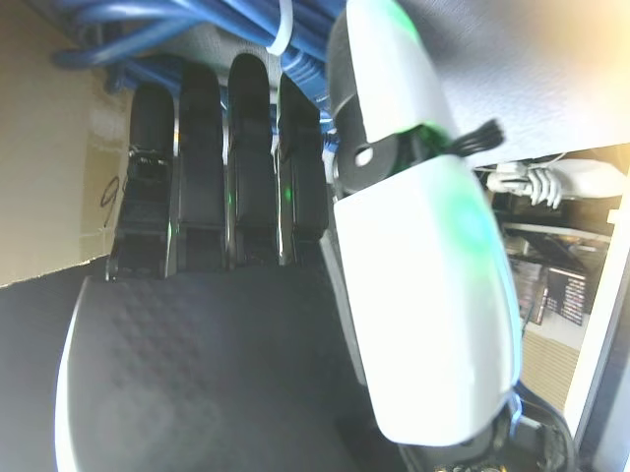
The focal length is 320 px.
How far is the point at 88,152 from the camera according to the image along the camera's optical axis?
0.639 feet

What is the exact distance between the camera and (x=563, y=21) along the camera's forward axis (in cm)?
10.0

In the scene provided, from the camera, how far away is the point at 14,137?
0.137 metres

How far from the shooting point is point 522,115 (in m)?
0.178

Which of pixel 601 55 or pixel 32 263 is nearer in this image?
pixel 601 55

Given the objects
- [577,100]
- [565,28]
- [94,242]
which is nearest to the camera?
[565,28]

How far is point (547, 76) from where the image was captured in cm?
13.3

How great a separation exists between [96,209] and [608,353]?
51.8 centimetres

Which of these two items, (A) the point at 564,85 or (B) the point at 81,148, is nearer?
(A) the point at 564,85

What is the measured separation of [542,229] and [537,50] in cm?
148.6

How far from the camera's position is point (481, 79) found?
0.481 ft

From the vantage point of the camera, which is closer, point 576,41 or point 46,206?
point 576,41

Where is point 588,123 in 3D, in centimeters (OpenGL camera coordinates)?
(15.5, 7.4, -16.9)

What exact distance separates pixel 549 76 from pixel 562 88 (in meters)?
0.014

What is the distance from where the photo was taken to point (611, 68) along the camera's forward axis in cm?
11.7

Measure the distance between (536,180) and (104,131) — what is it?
91.7cm

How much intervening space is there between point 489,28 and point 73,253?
249 mm

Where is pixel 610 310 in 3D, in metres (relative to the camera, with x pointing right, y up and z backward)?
(0.335, -0.065, -0.338)

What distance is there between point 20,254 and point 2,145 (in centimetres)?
5.3

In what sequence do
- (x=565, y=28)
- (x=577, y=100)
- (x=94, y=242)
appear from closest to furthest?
(x=565, y=28) → (x=577, y=100) → (x=94, y=242)

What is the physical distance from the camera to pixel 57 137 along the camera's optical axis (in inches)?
6.52

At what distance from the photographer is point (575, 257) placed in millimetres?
1335

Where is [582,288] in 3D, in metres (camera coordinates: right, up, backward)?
(1.144, -0.153, -1.297)
